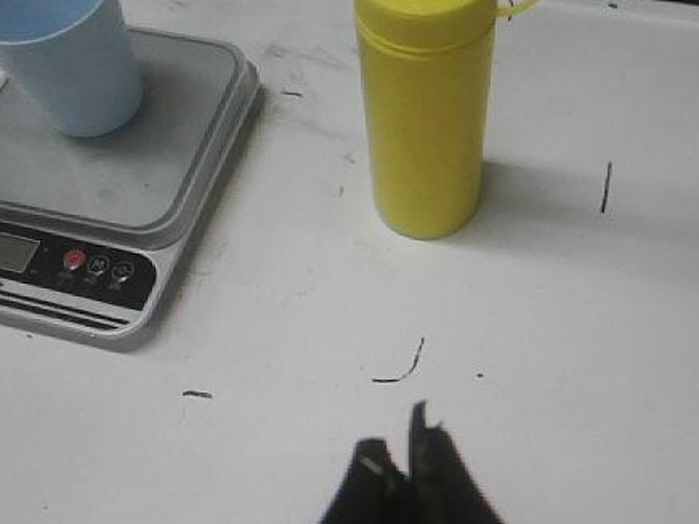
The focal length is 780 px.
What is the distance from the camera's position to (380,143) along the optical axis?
1.279 ft

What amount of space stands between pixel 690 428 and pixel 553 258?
114mm

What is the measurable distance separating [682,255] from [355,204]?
0.19 meters

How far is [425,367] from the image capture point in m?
0.40

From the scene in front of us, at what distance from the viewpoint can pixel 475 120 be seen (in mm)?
374

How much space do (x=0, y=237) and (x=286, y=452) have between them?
0.658 feet

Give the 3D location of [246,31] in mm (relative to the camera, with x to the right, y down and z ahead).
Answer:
(-70, -157, 548)

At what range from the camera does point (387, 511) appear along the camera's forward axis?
0.294ft

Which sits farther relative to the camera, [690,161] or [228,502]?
[690,161]

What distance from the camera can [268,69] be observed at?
52.6 centimetres

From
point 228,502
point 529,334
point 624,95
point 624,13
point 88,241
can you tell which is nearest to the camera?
point 228,502

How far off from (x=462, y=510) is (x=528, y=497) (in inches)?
11.57

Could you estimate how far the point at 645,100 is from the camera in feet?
1.59

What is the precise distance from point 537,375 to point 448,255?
8.6 centimetres

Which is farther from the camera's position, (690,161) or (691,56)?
(691,56)

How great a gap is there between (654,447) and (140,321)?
26.3 cm

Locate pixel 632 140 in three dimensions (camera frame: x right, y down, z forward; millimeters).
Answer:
(172, -74, 469)

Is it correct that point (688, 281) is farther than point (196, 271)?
No

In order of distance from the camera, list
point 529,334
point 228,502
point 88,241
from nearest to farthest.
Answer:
point 228,502 → point 529,334 → point 88,241

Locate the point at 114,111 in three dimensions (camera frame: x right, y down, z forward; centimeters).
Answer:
(-12.8, -8.2, 44.4)

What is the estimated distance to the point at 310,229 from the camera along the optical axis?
1.491ft

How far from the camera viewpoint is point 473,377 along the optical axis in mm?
397

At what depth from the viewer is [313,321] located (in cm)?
42.3
